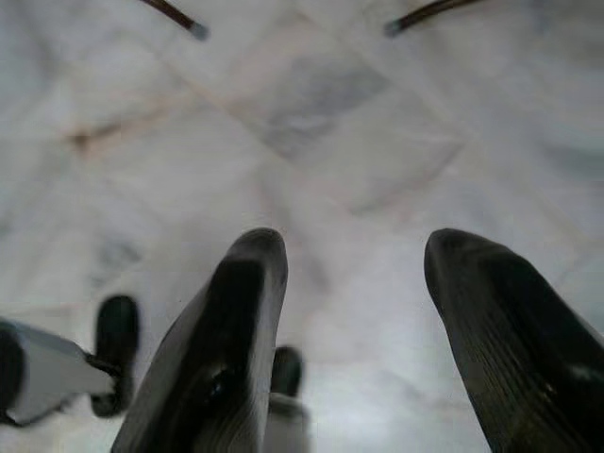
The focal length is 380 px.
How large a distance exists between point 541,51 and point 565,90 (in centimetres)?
9.8

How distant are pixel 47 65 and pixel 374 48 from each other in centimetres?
69.0

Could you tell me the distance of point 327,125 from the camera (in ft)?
2.420

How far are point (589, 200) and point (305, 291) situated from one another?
0.618m

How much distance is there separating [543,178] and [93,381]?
86.7 cm

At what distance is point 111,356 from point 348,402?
15.24 inches

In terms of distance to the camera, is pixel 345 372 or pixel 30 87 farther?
pixel 30 87

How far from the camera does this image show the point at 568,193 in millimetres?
779

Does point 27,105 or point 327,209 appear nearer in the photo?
point 327,209

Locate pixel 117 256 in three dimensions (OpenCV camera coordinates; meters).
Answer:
(-0.334, 0.055, 0.684)

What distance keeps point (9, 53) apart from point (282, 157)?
63.9 cm

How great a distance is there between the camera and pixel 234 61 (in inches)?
30.69

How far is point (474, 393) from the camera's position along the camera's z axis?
0.075 meters

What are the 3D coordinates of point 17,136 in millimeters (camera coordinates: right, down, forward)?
(-587, -185, 779)

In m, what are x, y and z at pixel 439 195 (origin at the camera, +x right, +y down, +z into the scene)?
(0.255, -0.056, 0.712)

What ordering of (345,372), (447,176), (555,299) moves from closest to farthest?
(555,299) → (345,372) → (447,176)

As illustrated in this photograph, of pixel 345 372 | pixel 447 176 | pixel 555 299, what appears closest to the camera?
pixel 555 299

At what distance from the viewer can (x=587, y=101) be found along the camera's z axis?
0.801m

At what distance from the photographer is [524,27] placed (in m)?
0.817

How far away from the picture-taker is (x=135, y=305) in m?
0.660

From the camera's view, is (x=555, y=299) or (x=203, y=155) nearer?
(x=555, y=299)

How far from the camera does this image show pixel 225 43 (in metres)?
0.788

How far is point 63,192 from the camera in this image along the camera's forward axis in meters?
0.740
